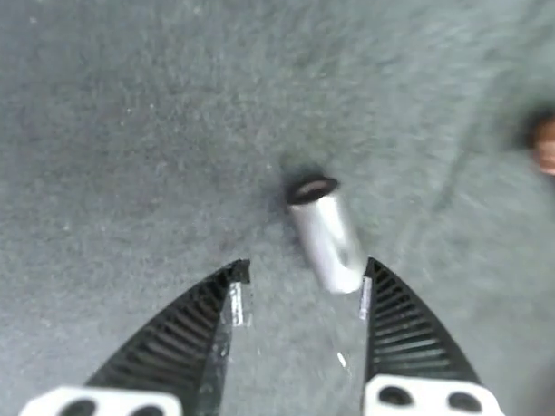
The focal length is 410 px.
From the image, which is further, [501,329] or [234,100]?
[501,329]

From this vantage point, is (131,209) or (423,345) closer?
(423,345)

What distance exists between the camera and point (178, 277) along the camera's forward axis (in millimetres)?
159

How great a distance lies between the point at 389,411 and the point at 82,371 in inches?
6.21

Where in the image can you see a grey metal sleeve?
[323, 232]

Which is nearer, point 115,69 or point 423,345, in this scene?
point 423,345

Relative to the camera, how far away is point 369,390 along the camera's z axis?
7.8cm

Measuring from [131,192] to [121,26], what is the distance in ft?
0.17

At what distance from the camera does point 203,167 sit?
13.9 cm

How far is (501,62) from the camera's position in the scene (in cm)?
14.0

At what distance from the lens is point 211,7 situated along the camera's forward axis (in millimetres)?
119

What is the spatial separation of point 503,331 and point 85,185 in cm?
20.1

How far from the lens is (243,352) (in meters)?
0.18

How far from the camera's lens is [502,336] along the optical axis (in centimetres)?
20.4

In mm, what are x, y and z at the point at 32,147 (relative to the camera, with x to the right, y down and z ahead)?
(-80, -20, 136)

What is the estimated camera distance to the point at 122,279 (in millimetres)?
160

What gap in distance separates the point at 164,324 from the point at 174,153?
0.192ft

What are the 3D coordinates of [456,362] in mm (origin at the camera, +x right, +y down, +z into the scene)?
(38, 33, 86)
